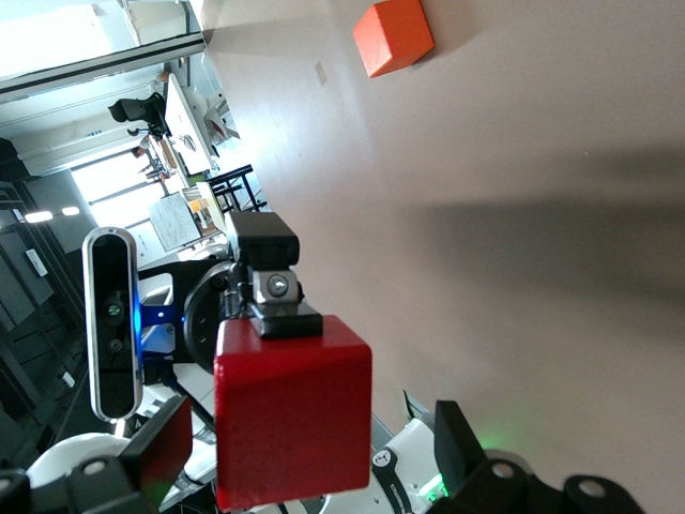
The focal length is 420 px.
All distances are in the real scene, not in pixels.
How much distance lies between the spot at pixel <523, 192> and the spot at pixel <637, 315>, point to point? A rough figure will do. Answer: About 13 cm
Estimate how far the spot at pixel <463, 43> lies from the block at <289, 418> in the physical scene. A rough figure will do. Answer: About 33 cm
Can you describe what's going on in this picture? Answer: A robot gripper is holding a red block above a plain greyish-beige surface, while an orange-red block rests near the top. Other robot parts, including a camera and a white arm with a green light, are also in view. A bright room with desks, a chair and windows appears sideways in the background.
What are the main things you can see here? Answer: Two blocks, robot arm parts, grippers, a camera, a tabletop, and office furniture
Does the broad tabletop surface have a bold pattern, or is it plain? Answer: It is plain, a greyish-beige surface with soft shadows across it.
